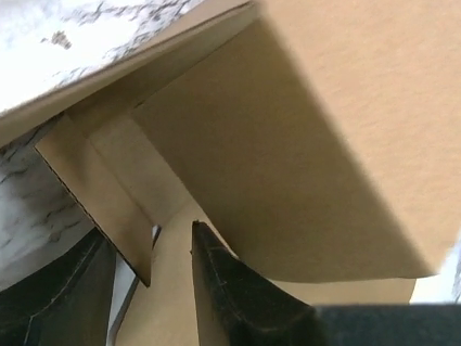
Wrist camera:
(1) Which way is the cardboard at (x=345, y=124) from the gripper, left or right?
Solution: Right
